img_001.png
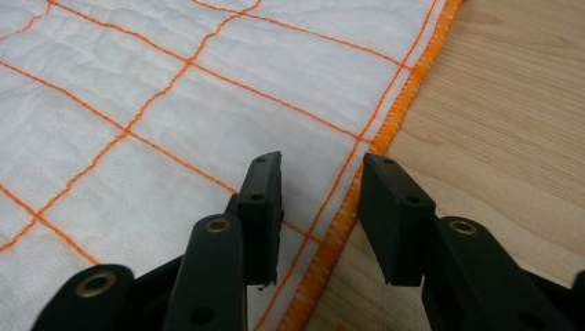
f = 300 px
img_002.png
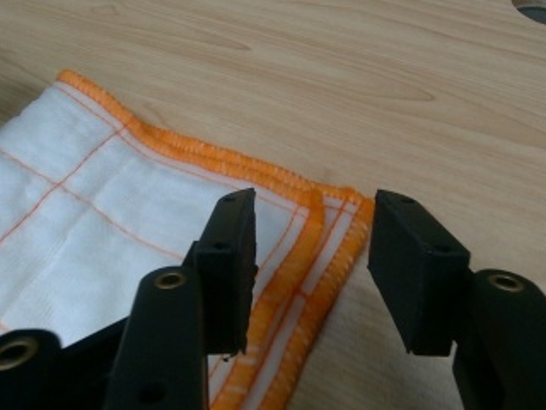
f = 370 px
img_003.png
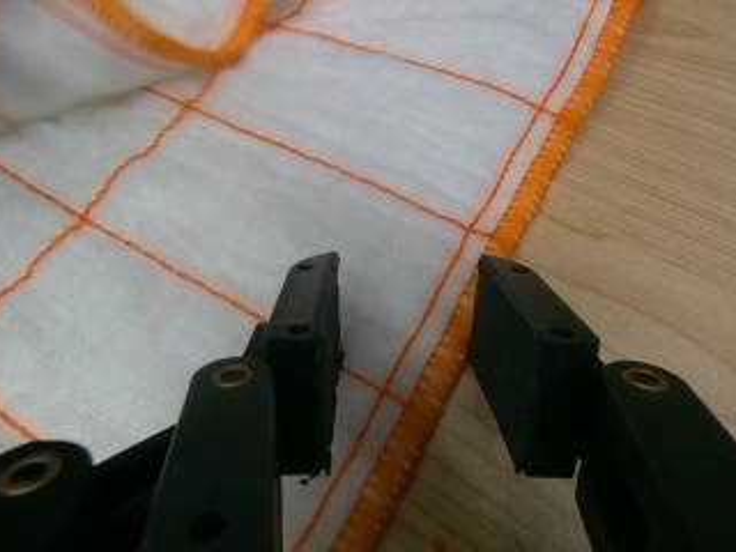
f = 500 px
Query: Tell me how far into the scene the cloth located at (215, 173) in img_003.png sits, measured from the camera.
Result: 0.136 meters
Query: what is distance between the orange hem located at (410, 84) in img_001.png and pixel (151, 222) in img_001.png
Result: 0.125 meters
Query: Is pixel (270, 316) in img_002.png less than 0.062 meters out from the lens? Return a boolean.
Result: False
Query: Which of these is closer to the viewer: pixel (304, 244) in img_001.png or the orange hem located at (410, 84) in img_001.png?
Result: Pixel (304, 244) in img_001.png
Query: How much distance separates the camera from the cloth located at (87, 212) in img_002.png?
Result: 0.132 meters
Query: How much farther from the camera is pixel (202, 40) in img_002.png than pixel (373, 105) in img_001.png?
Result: 0.072 meters
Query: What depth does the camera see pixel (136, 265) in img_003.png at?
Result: 0.122 meters
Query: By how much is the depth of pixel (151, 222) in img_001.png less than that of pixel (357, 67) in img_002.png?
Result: 0.075 meters
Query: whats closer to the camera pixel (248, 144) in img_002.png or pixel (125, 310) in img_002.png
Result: Pixel (125, 310) in img_002.png
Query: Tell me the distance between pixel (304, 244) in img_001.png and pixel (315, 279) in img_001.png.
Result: 0.012 meters
